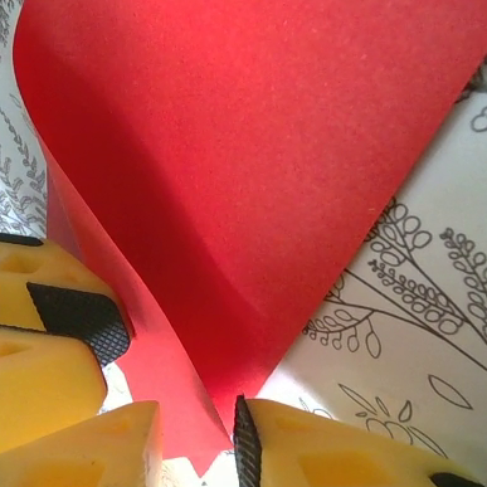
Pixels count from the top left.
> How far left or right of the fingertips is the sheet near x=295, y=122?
Just about 1.4 cm right.
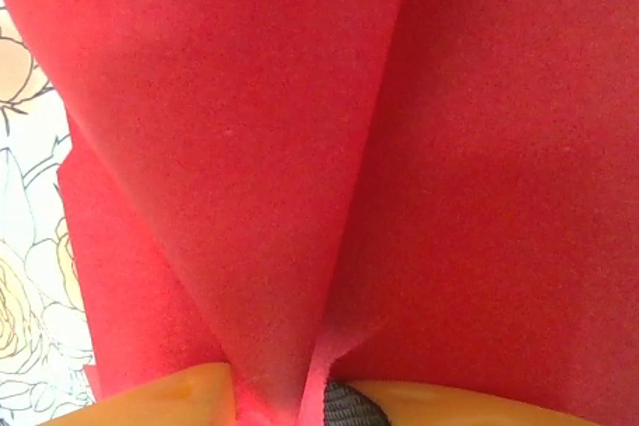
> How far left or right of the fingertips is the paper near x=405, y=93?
Just about 1.2 cm right.
